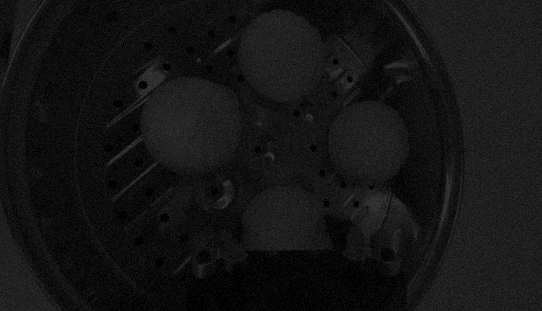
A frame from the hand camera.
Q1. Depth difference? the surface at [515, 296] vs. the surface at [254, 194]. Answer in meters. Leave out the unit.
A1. 0.091

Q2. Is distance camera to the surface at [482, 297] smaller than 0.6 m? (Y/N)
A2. Y

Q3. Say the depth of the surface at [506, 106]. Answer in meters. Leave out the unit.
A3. 0.365

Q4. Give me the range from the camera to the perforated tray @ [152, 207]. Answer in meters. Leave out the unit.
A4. 0.217

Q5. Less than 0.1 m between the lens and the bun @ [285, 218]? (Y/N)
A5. N

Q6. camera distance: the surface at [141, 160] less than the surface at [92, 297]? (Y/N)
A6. N

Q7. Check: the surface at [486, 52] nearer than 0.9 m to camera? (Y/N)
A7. Y

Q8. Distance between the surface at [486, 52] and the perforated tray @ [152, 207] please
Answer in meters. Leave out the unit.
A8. 0.461

